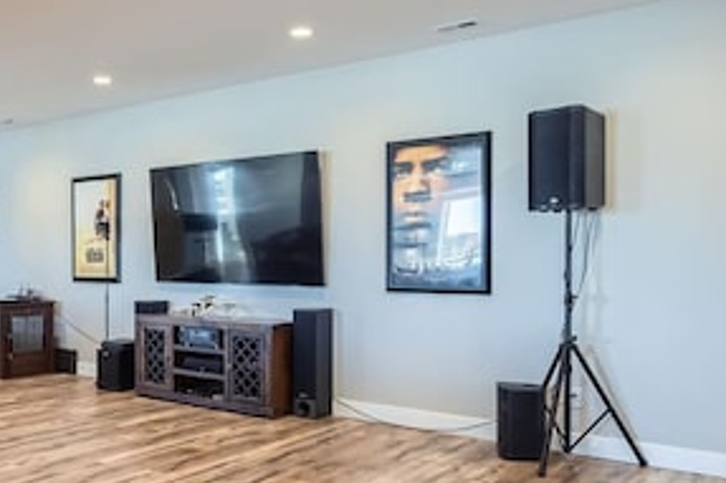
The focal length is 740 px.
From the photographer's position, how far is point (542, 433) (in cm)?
456

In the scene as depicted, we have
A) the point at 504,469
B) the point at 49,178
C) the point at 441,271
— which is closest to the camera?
the point at 504,469

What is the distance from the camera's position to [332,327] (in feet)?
18.7

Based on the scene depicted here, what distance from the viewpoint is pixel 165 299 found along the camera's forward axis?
21.9 feet

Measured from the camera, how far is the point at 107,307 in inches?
279

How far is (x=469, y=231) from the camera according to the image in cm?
520

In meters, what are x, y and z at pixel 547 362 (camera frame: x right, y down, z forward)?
(1.10, 0.77, 4.96)

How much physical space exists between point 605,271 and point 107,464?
318 centimetres

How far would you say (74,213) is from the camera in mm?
7321

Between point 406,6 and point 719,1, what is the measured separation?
169cm

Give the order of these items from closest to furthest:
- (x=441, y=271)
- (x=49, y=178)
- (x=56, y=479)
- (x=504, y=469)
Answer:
(x=56, y=479) < (x=504, y=469) < (x=441, y=271) < (x=49, y=178)

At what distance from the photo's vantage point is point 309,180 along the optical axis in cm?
576

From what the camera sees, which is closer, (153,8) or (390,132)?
(153,8)

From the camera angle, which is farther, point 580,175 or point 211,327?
point 211,327

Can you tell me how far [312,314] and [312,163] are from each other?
117 centimetres

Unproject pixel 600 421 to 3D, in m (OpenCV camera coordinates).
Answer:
(1.37, 1.08, 4.80)

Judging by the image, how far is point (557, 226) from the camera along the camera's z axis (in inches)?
195

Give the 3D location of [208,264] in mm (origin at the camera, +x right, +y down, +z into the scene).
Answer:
(-1355, 198, 6255)

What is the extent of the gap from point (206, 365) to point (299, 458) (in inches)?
69.3

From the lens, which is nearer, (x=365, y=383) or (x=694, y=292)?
(x=694, y=292)

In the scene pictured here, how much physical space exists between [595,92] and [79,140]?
497 centimetres

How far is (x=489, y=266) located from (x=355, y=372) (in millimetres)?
1309

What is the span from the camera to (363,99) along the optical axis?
5672 millimetres
